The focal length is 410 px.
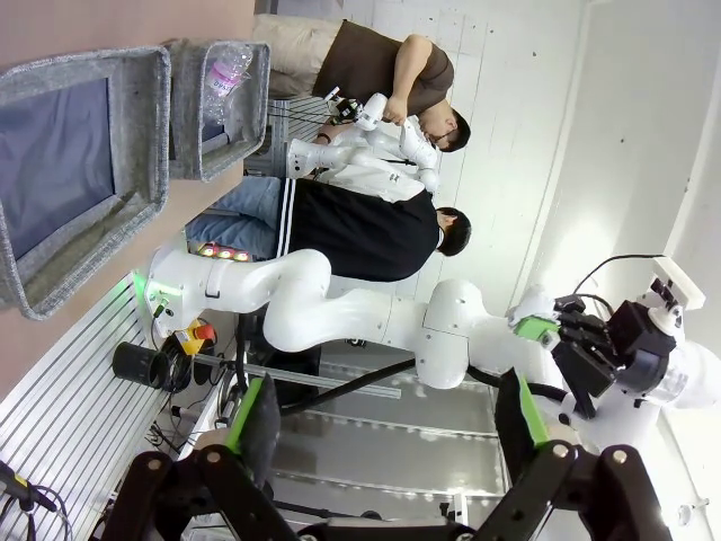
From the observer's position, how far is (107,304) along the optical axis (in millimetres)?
696

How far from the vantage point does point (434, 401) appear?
11.570 ft

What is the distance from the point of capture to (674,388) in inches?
13.55

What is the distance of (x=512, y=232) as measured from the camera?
11.177 ft

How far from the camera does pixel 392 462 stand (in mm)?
2953

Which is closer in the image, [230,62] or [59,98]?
[59,98]

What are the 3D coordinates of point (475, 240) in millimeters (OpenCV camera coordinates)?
(991, -316, 3496)

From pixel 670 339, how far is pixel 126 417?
0.987 metres

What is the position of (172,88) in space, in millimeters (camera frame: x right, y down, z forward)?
(-275, -272, 505)

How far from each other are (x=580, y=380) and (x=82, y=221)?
566 millimetres

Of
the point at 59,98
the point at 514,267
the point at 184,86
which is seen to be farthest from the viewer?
the point at 514,267

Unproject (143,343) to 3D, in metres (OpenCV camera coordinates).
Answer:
(-0.500, 0.151, 0.832)

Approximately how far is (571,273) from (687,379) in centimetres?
260.8

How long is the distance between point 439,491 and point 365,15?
367.7 cm

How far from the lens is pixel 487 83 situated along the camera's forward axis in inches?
112.26

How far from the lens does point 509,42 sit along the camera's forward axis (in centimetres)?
266.3

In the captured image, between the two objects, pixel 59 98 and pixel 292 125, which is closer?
pixel 59 98

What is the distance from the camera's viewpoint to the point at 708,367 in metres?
0.349

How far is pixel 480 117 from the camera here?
2.987 metres

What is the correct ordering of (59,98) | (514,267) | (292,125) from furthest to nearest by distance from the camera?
1. (514,267)
2. (292,125)
3. (59,98)

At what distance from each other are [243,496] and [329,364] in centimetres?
380.1

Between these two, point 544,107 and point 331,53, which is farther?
point 544,107

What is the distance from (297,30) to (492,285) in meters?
2.941
